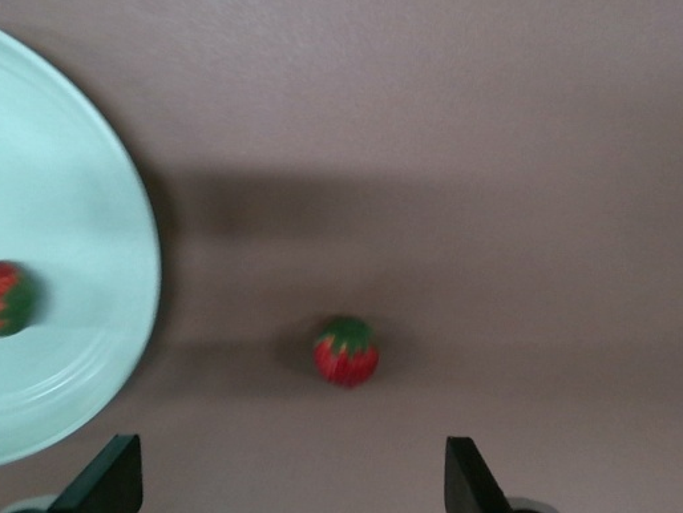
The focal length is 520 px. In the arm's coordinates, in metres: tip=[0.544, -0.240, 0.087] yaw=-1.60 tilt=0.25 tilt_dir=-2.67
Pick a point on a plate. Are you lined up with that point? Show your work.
Plate: at (57, 221)
Spot straight below the gripper: (281, 321)
Gap right in the picture ≈ -0.096 m
Gap up in the picture ≈ 0.056 m
Picture right, in the arm's axes = (cos(yaw), sin(yaw)) = (cos(-1.60), sin(-1.60)) = (-0.029, -1.000)
Picture up, in the arm's axes = (-sin(yaw), cos(yaw)) = (1.000, -0.029)
Move = gap right × picture right + gap up × picture up = -0.096 × (-0.029, -1.000) + 0.056 × (1.000, -0.029) = (0.059, 0.094) m
Goal = tip + move = (0.544, -0.240) + (0.059, 0.094) = (0.603, -0.146) m
Length of the move = √(0.059² + 0.094²) = 0.111 m
Lined up (within 0.02 m)? 0.111 ≥ 0.02, so no
